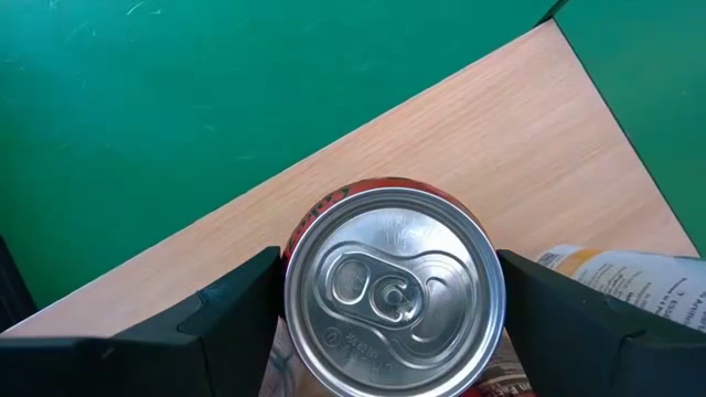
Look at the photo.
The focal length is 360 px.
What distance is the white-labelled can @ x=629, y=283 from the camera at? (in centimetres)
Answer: 13.6 cm
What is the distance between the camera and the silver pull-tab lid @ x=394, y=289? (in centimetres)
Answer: 9.2 cm
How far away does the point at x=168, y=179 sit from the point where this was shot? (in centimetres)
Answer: 26.5 cm
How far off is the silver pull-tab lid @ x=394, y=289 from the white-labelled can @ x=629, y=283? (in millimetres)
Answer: 105 mm
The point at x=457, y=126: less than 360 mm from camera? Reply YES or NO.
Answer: YES
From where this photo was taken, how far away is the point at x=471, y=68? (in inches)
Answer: 8.8 in
